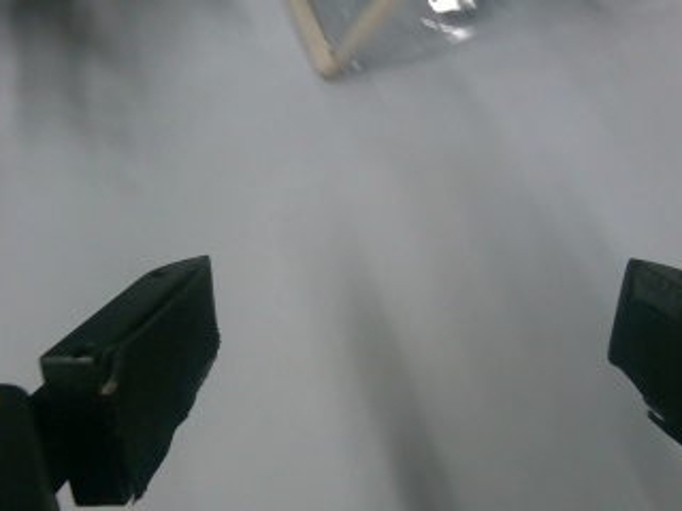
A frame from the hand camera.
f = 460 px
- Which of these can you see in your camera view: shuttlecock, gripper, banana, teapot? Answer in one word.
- Gripper
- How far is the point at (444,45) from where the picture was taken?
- 25.8 cm.
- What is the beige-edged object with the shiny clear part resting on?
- It is resting on a plain, pale grey-white surface.
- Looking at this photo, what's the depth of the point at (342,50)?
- 24.3 cm.
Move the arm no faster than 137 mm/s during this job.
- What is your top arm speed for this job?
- 137 mm/s
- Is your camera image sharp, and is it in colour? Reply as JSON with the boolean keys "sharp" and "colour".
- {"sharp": false, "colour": true}
